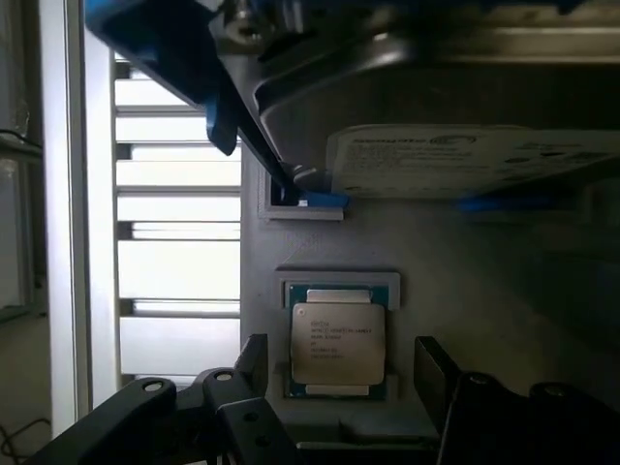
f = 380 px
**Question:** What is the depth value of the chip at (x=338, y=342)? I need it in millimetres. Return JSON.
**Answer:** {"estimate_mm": 171}

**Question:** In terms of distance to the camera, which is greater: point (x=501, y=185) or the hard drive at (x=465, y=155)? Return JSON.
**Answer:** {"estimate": "point (x=501, y=185)"}

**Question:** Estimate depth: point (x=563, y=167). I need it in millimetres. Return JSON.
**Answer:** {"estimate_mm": 90}

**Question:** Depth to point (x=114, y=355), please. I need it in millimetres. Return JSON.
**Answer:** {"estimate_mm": 196}

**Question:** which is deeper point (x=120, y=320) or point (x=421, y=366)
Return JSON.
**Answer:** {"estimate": "point (x=120, y=320)"}

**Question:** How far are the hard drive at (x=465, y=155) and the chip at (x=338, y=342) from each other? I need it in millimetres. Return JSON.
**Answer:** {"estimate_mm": 113}

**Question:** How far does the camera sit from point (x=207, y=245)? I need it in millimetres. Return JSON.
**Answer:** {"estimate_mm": 191}

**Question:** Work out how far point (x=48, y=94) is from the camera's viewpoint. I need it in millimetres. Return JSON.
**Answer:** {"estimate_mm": 188}

